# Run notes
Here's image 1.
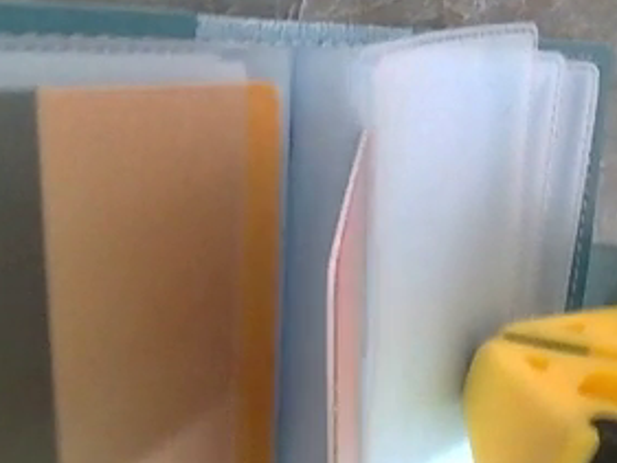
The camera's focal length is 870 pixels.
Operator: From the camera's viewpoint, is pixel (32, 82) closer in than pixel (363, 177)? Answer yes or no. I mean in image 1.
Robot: yes
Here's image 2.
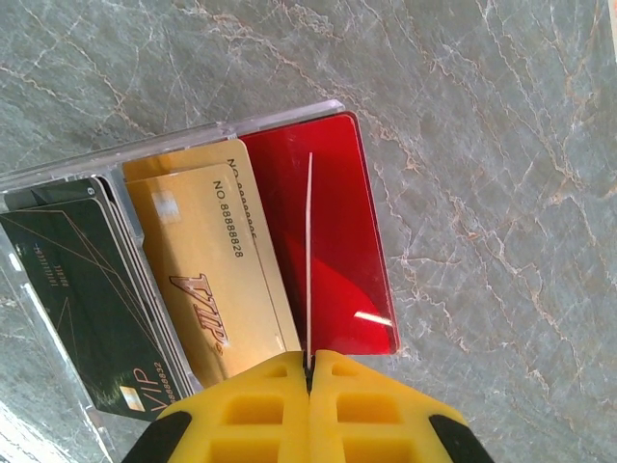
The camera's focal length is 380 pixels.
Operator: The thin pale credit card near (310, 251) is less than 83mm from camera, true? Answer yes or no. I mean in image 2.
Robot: no
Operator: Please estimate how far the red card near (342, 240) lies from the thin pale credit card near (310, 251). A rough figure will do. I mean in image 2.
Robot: Approximately 11mm.
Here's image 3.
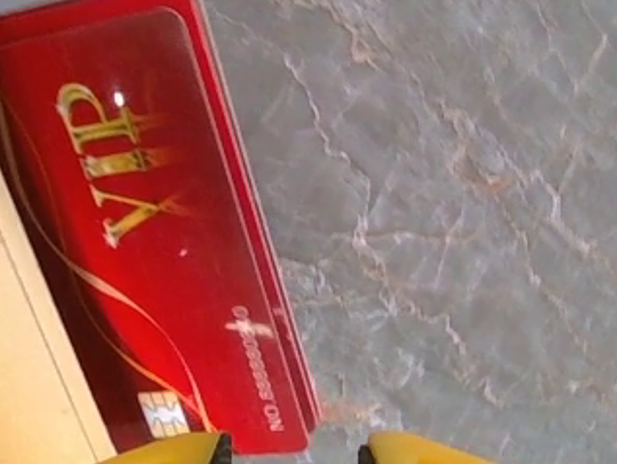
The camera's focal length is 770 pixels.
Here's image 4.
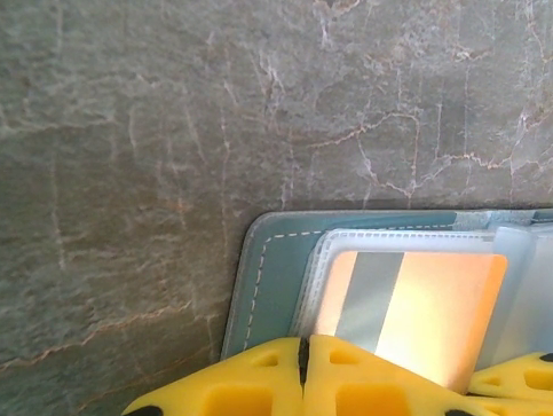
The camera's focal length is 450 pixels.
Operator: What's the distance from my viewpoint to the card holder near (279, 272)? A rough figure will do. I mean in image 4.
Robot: I'd estimate 84mm.
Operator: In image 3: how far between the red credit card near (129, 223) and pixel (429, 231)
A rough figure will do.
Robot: My estimate is 130mm.
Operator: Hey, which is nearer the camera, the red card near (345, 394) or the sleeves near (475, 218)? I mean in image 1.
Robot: The nearer one is the red card.
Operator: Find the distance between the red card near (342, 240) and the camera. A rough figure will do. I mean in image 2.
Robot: It's about 120mm away.
